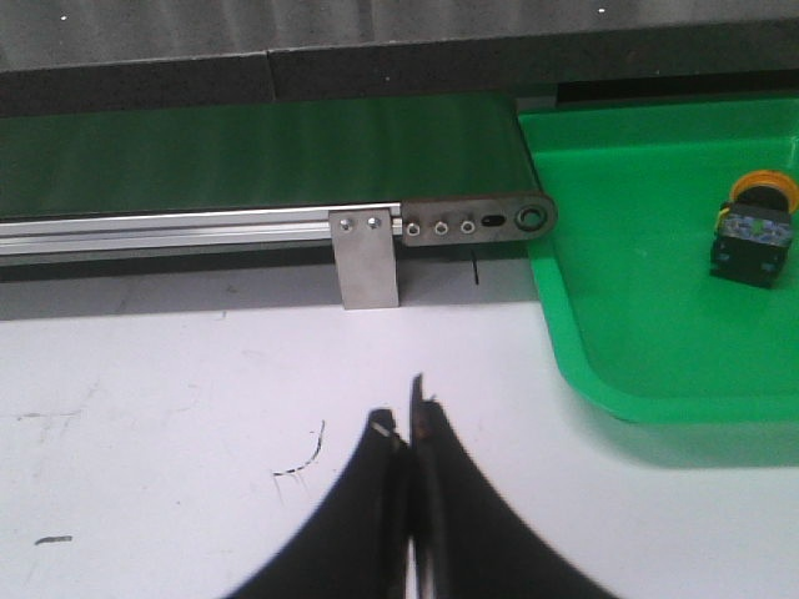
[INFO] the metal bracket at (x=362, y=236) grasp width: 3.2 centimetres
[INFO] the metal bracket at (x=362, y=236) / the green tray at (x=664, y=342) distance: 17.0 centimetres
